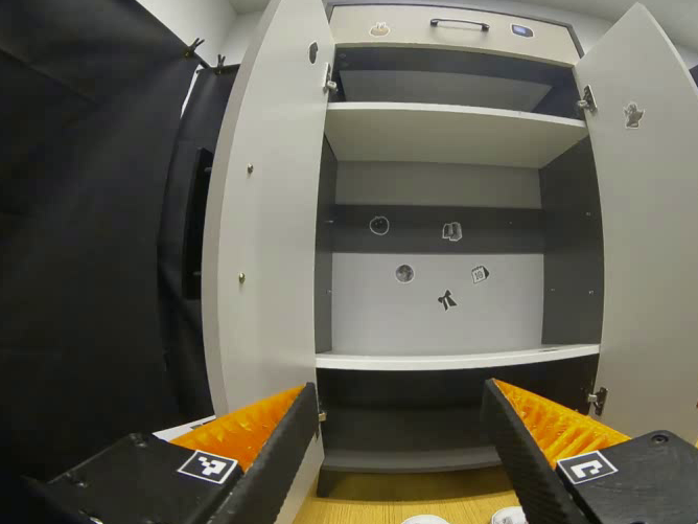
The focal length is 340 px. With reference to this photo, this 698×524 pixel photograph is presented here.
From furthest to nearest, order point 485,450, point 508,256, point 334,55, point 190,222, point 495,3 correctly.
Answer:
point 495,3 → point 508,256 → point 334,55 → point 485,450 → point 190,222

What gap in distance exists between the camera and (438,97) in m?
0.681

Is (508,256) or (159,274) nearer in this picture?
(508,256)

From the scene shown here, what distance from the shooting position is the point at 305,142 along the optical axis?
0.422 metres

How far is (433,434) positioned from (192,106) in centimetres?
129.8

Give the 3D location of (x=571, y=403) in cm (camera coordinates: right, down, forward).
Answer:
(39.2, 31.1, 46.7)

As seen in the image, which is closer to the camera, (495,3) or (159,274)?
(159,274)

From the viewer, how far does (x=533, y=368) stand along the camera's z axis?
646 millimetres

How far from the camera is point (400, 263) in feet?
2.385

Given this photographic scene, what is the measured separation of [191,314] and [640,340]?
106.4 centimetres

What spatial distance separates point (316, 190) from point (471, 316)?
47.2 cm

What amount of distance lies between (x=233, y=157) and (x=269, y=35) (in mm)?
152

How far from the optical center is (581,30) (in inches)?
46.23

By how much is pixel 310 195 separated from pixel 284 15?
0.907 feet

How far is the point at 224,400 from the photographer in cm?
22.0

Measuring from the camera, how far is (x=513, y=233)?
0.692 metres

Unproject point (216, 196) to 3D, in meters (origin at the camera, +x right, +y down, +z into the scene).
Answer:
(-0.099, -0.052, 0.229)

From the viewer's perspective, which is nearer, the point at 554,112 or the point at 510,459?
the point at 510,459

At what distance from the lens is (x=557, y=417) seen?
9.5 cm

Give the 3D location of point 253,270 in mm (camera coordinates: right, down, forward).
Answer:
(-84, 9, 285)

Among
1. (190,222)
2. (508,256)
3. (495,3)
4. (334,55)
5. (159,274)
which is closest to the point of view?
(190,222)

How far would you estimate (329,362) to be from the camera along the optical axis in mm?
467

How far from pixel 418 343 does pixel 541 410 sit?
2.108 feet
